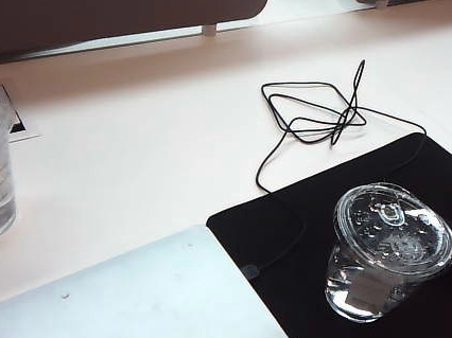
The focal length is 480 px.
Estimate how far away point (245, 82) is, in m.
0.706
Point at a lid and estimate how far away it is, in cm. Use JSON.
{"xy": [387, 226], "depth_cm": 38.8}
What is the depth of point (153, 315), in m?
0.396
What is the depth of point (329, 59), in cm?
79.7
